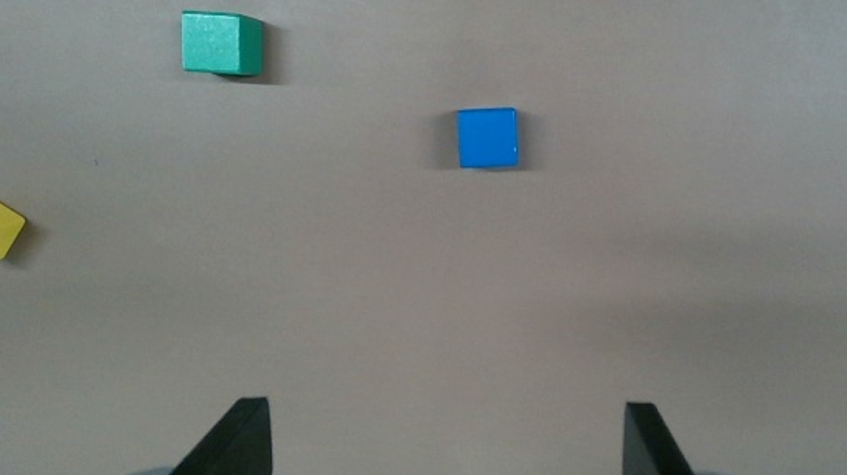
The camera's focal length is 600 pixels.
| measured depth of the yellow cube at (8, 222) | 55.9 cm |
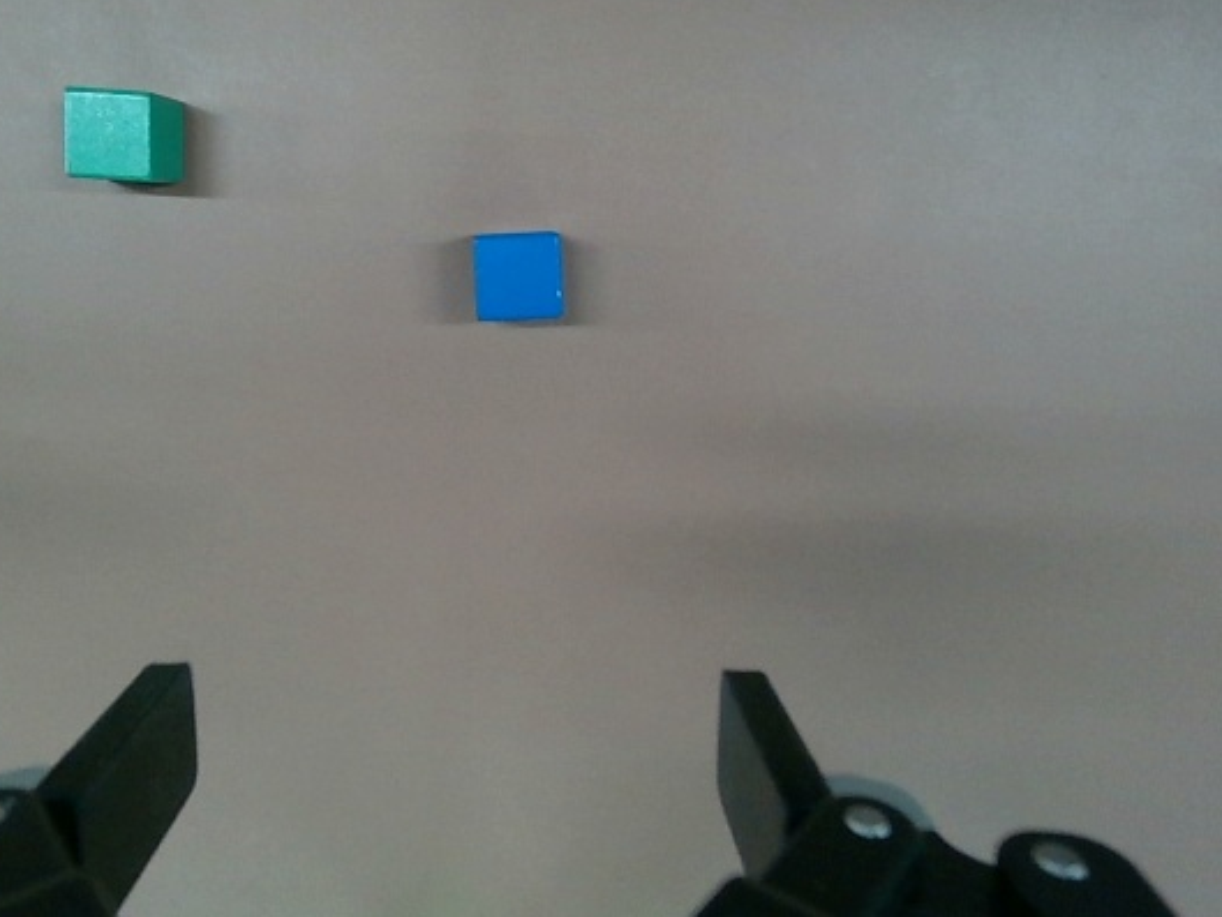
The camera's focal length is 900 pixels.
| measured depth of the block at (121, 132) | 49.5 cm |
